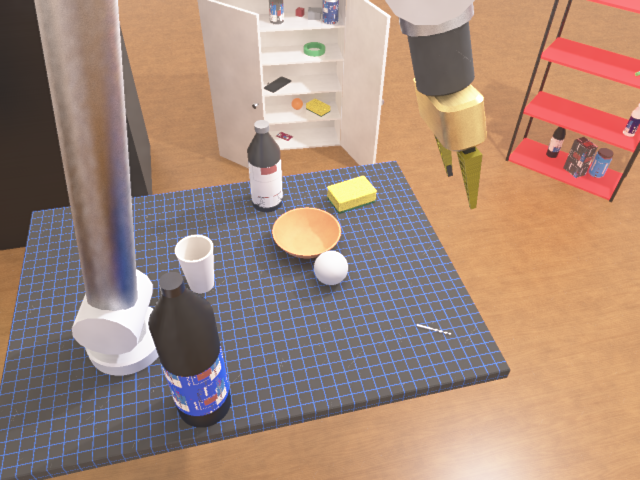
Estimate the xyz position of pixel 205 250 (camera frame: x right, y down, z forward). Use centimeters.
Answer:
(-22.0, 2.0, 106.5)

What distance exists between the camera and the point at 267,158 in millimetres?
1143

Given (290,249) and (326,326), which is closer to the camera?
(326,326)

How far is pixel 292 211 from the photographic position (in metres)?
1.189

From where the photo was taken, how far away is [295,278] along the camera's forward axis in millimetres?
1110

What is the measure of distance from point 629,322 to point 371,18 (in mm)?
1632

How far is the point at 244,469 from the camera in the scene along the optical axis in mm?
1783

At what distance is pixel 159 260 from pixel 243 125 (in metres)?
1.662

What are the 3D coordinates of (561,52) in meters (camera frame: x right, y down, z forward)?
(1.115, -0.866, 2.555)

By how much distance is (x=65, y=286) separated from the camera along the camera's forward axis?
1089mm

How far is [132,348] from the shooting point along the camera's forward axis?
2.980 feet

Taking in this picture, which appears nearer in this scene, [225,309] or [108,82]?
[108,82]

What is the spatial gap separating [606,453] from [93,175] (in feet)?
6.109

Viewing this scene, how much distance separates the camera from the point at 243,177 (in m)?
2.825

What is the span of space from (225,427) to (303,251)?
15.89 inches

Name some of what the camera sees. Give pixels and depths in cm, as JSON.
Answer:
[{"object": "bowl", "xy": [306, 232], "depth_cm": 119.7}]

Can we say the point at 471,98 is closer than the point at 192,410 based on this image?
Yes

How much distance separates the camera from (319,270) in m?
1.062
